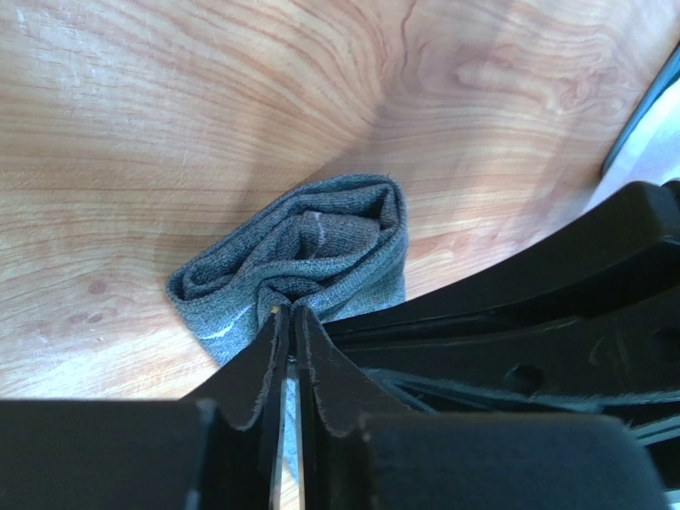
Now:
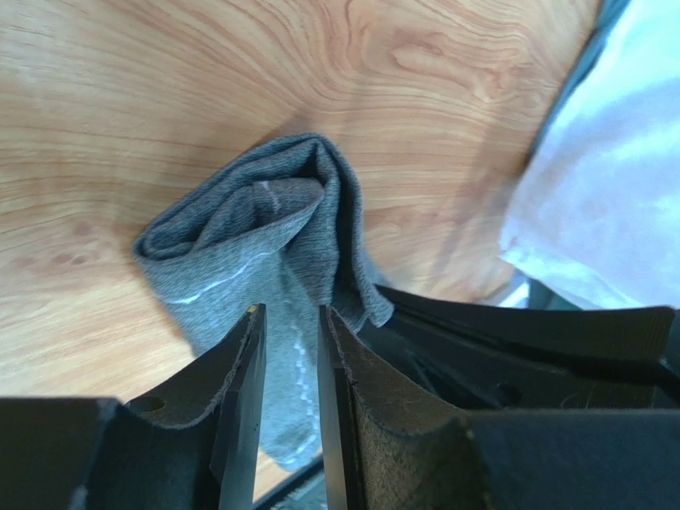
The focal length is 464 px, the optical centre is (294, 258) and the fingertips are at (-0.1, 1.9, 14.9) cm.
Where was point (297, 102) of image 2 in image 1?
[343, 134]
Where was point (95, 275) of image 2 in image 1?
[114, 331]
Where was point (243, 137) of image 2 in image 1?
[282, 176]
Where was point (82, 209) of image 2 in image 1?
[97, 267]
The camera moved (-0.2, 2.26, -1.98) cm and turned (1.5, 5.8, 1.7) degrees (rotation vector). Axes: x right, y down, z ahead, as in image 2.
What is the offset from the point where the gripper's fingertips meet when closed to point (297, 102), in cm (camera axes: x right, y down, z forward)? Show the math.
Match in image 1: (343, 134)
Lens distortion: small
Without the rotation = (343, 134) rotated by (-1.5, -5.8, -1.7) degrees = (292, 147)
Parallax in y = 147 - 102 = 45 px
Pixels from centre = 147 - 258 = -111 px
Depth = (focal length * move down - pixels from centre * move ahead) / parallax = (464 * 2.26 - (-111) * (-1.98)) / 45 = (1048.64 - 219.78) / 45 = 828.86 / 45 = 18.4 cm
Right of the camera = (x - centre x) * depth / focal length = (297 - 294) * 18.4 / 464 = 0.1 cm
Down from the camera = (y - centre y) * depth / focal length = (102 - 258) * 18.4 / 464 = -6.2 cm
From the fingertips = (right, down, depth) - fingertips = (0.1, -6.2, 18.4) - (-0.1, 1.9, 14.9) = (0.2, -8.1, 3.5) cm
Would the fingertips close on that exact spot? no
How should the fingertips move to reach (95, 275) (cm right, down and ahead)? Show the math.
Match in image 1: (114, 331)
Lens distortion: small
Without the rotation = (114, 331) rotated by (-1.5, -5.8, -1.7) degrees = (59, 354)
Parallax in y = 354 - 275 = 79 px
Pixels from centre = 354 - 258 = 96 px
Depth = (focal length * move down - pixels from centre * move ahead) / parallax = (464 * 2.26 - 96 * (-1.98)) / 79 = (1048.64 - (-190.08)) / 79 = 1238.72 / 79 = 15.7 cm
Right of the camera = (x - centre x) * depth / focal length = (95 - 294) * 15.7 / 464 = -6.7 cm
Down from the camera = (y - centre y) * depth / focal length = (275 - 258) * 15.7 / 464 = 0.6 cm
From the fingertips = (right, down, depth) - fingertips = (-6.7, 0.6, 15.7) - (-0.1, 1.9, 14.9) = (-6.6, -1.3, 0.8) cm
Would the fingertips close on that exact spot? no
